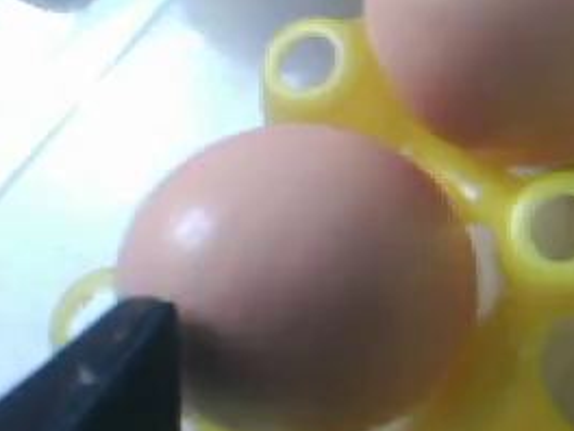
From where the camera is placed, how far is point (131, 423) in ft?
0.352

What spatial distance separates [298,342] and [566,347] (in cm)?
4.1

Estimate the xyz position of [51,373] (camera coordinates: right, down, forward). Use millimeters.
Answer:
(-21, 14, 102)

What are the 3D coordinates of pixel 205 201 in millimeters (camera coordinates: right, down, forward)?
(-10, -2, 138)

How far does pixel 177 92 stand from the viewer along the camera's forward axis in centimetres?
17.1

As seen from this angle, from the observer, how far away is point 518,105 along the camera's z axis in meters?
0.144

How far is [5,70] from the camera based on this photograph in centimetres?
23.8

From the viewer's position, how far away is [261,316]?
134mm

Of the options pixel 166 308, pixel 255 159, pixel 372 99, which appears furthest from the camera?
pixel 372 99

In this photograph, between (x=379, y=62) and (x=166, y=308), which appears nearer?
(x=166, y=308)

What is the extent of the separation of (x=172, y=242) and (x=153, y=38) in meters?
0.033

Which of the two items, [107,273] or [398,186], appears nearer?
[398,186]

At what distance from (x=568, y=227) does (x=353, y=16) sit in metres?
0.059

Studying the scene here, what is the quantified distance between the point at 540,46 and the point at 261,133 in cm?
3.9

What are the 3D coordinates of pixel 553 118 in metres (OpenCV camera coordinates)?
(0.037, -0.013, 0.146)

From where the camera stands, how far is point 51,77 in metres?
0.152

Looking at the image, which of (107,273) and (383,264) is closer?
(383,264)

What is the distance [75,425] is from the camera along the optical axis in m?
0.094

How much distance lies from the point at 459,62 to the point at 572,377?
0.157ft

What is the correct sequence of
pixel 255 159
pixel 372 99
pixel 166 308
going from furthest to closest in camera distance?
pixel 372 99, pixel 255 159, pixel 166 308

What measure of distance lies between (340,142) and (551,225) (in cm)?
3.3

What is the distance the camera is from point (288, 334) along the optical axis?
0.441 feet

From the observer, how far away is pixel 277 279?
0.134 m
